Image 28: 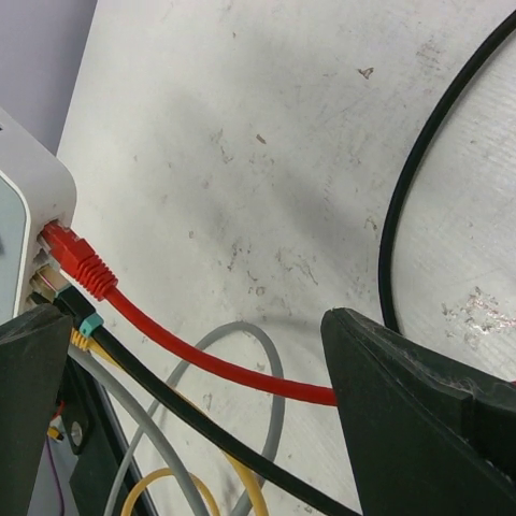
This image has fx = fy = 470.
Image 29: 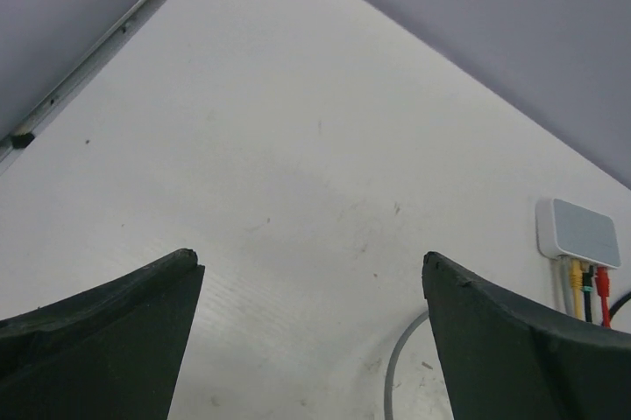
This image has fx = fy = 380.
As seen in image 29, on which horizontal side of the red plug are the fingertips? Left.
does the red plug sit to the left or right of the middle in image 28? Left.
